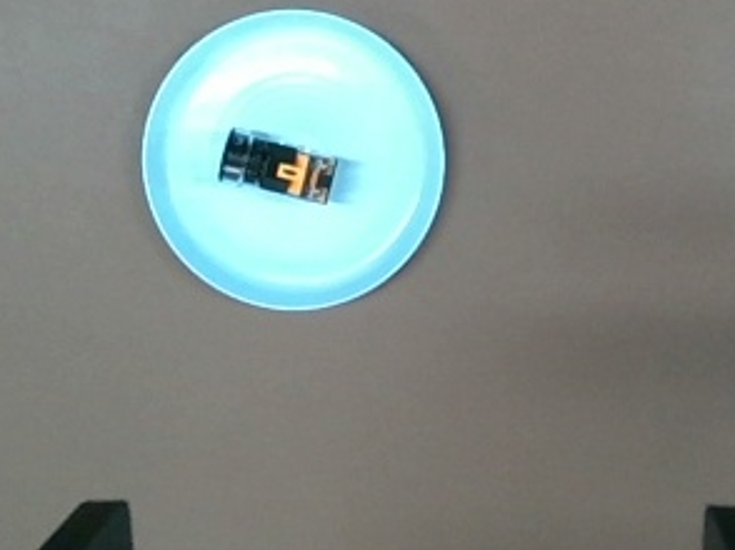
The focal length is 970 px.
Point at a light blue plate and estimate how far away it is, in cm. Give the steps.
Pixel: (311, 81)
Endpoints: (143, 160), (443, 160)
Apparent span = 443 - 143 = 300 px
True span ~ 18.5 cm
Depth = focal length * true span / apparent span = 970 * 18.5 / 300 = 59.8 cm
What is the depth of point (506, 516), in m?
0.640
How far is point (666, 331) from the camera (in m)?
0.635
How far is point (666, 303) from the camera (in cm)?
63.4
